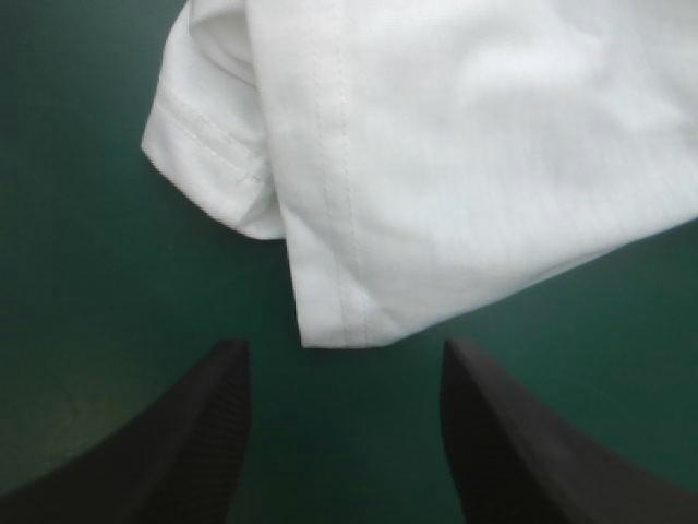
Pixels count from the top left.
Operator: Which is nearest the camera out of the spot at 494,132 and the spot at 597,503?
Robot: The spot at 597,503.
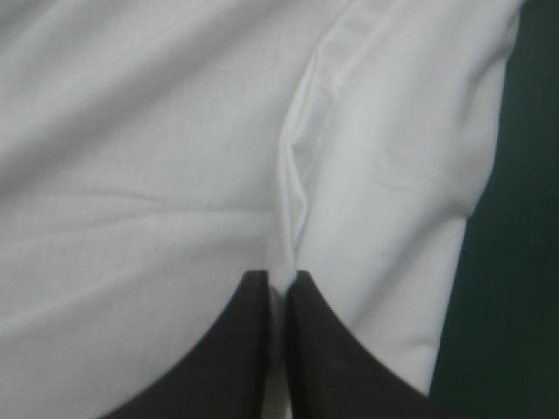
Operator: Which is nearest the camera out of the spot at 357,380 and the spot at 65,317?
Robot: The spot at 357,380.
